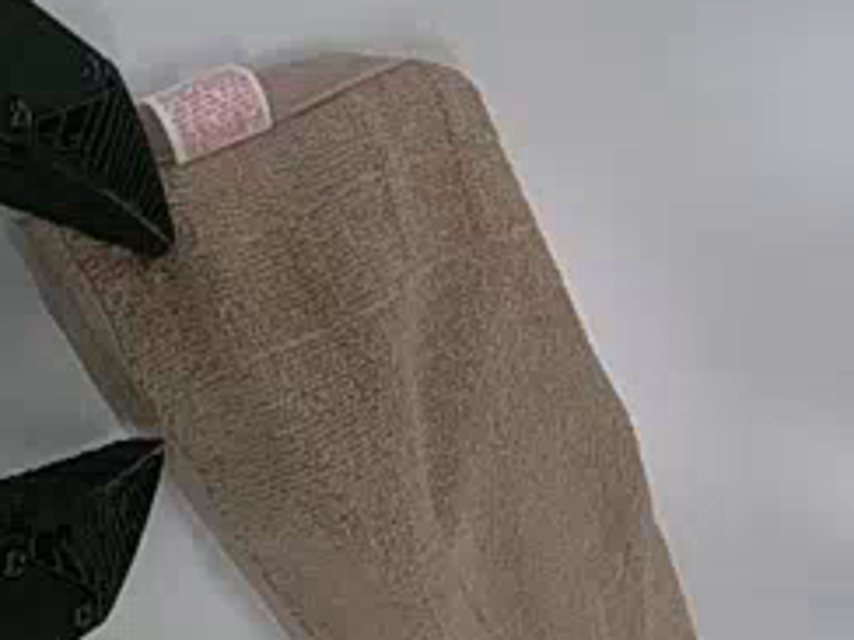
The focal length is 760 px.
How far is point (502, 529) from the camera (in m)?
0.276
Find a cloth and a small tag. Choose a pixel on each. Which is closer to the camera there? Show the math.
Cloth: pixel (351, 358), depth ~ 21.3 cm
Small tag: pixel (211, 110), depth ~ 19.1 cm
Depths: 19.1 < 21.3
Closer to the camera: small tag
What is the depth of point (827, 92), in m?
0.406
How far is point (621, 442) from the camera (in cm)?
31.2
